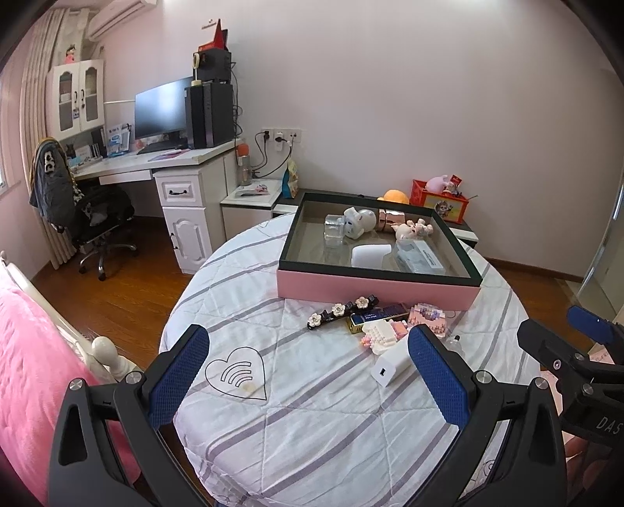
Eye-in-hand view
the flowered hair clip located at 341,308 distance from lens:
0.270 m
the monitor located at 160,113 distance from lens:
1.146 m
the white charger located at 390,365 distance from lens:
0.196 m
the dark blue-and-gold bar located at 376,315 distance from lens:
0.276 m
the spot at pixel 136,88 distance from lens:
1.157 m
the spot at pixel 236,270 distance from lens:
0.344 m
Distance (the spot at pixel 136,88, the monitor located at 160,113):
0.533 m
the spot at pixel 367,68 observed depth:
1.023 m
